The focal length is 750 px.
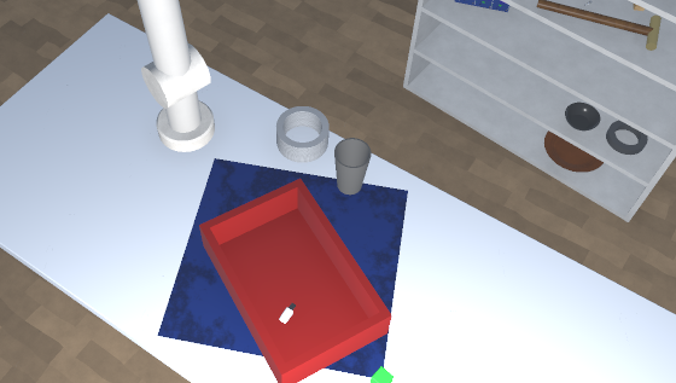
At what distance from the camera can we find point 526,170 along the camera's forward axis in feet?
8.225

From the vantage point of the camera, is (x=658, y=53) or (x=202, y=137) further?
(x=658, y=53)

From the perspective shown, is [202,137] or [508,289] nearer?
[508,289]

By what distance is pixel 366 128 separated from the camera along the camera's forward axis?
101.27 inches

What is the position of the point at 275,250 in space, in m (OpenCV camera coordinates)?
(-0.112, 0.106, 1.348)

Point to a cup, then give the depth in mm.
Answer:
(351, 157), 1404 mm

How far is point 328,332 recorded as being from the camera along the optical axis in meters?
1.269

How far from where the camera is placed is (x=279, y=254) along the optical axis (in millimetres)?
1344

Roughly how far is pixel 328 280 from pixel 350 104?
1.386m

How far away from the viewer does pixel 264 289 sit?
130.6cm

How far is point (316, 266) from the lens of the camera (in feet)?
4.379

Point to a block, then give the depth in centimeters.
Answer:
[382, 378], 120.9 centimeters

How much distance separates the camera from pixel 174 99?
4.343 feet

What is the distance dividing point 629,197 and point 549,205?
0.254 metres

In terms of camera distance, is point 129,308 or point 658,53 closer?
point 129,308

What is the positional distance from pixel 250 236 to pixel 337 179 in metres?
0.193

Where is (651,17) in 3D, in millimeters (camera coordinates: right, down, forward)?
(847, -471, 2066)

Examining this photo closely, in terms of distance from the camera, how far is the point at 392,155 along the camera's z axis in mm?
2517

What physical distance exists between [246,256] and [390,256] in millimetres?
256
